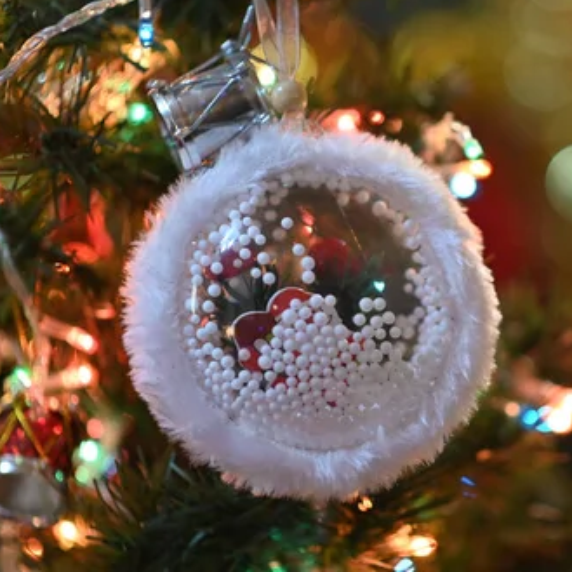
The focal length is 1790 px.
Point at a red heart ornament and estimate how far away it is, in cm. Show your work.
Location: (263, 324)
Edge pixels: (239, 362), (294, 287)
Apparent size = √((294 − 239)² + (362 − 287)²) = 93 px
Physical size ≈ 2.2 cm
Depth = focal length × physical size ÷ apparent size = 1790 × 2.2 ÷ 93 = 42.3 cm
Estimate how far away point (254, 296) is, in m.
0.428
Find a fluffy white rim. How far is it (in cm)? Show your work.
Location: (171, 287)
Edge pixels: (133, 367), (480, 263)
Apparent size = √((480 − 133)² + (367 − 263)²) = 362 px
Physical size ≈ 8.7 cm
Depth = focal length × physical size ÷ apparent size = 1790 × 8.7 ÷ 362 = 43.0 cm
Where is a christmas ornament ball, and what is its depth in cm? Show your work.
Location: (312, 313)
Edge pixels: (127, 279), (492, 348)
Apparent size = √((492 − 127)² + (348 − 279)²) = 371 px
Physical size ≈ 8.9 cm
Depth = focal length × physical size ÷ apparent size = 1790 × 8.9 ÷ 371 = 42.9 cm
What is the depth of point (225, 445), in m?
0.427
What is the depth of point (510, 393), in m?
0.573
